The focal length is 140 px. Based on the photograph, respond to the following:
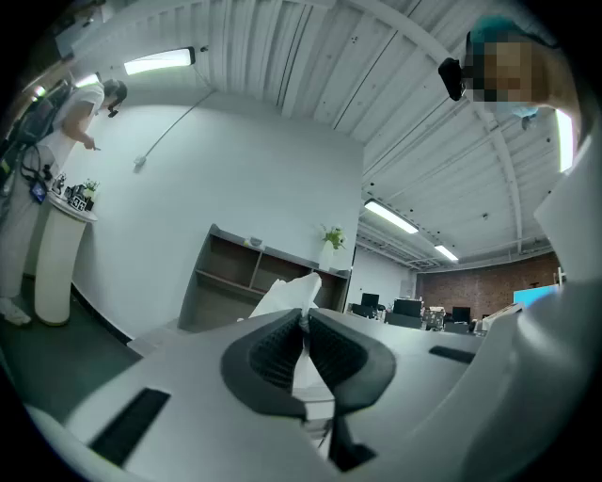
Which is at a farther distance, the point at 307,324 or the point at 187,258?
the point at 187,258

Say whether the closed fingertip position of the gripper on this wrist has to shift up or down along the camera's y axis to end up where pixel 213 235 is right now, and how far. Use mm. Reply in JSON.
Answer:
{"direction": "up", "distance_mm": 85}

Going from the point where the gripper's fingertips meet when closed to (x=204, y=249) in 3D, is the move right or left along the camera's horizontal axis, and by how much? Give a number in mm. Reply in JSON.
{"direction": "left", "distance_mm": 520}

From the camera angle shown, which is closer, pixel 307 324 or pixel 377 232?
pixel 307 324

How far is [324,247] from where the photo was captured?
92.2cm

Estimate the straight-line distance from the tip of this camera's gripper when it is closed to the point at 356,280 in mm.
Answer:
3820

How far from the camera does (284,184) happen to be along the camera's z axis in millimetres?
1001

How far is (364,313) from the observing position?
9.180 ft

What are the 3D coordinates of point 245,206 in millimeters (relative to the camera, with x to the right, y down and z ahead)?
(-370, -230, 883)

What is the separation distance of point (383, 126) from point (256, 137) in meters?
1.291

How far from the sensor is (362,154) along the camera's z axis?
4.509 ft

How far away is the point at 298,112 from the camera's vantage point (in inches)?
46.80

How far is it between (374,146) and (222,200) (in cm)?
171.7

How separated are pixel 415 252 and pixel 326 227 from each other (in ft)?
12.833

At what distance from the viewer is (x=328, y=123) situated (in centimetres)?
129.6

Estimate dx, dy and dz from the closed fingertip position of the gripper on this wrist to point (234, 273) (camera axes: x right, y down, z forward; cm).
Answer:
(-40.7, 13.8, 68.5)

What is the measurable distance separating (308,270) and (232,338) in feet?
2.642

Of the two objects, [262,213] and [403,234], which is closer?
[262,213]

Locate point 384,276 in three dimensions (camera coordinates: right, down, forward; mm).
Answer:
(2444, 1025, 3781)

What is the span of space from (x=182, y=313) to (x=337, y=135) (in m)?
1.984

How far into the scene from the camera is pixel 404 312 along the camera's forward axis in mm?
2105

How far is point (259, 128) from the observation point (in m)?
1.034

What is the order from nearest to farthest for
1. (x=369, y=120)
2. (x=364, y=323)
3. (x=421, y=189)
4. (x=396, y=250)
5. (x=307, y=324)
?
(x=364, y=323), (x=307, y=324), (x=369, y=120), (x=421, y=189), (x=396, y=250)

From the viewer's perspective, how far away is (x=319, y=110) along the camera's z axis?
3.830ft

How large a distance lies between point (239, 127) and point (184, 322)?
1.485 m

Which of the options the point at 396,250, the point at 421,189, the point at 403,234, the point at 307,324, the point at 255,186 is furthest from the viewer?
the point at 396,250

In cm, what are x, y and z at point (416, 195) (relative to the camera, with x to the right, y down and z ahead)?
(178.6, -72.1, 179.8)
